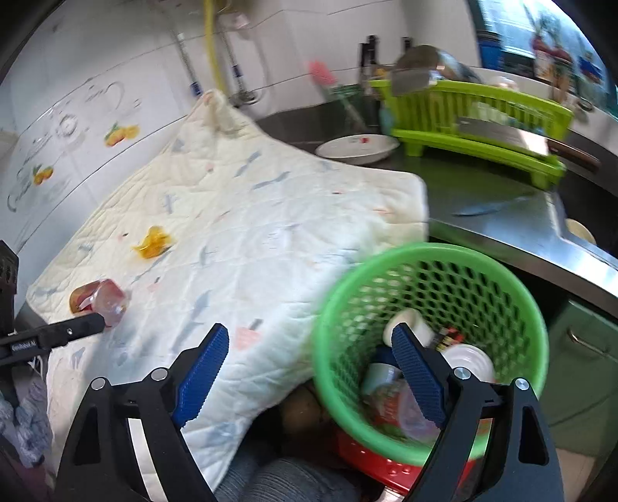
Say the depth of the surface at [270, 130].
Around 70.6 cm
How far away does the lime-green dish rack @ [473, 146] sit from the point where this was shot?
Around 32.1 cm
What's the as-the-crow-flies distance from the white plate @ [357, 148] to the lime-green dish rack @ [473, 146]?
Around 28.0 cm
